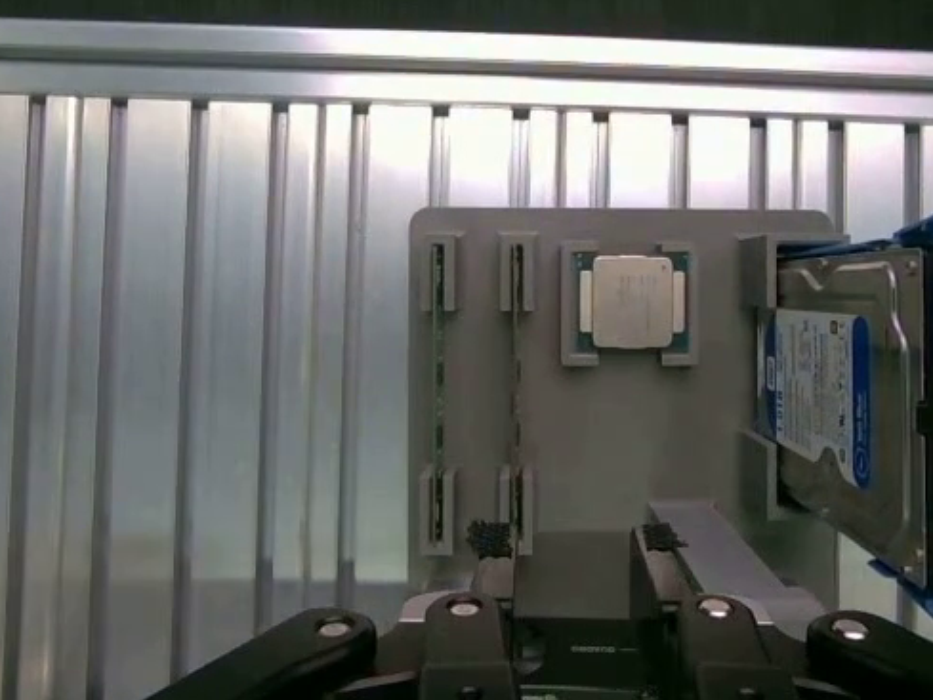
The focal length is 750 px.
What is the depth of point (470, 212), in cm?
36.6
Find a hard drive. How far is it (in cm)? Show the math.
Pixel: (876, 411)
Opposite edges: (873, 553), (886, 248)
Size in pixels = sqrt((886 - 873)^2 + (553 - 248)^2) = 305 px
Physical size ≈ 10.1 cm
Depth = focal length * physical size / size in pixels = 750 * 10.1 / 305 = 24.8 cm
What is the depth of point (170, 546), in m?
0.362
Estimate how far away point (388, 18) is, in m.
1.200
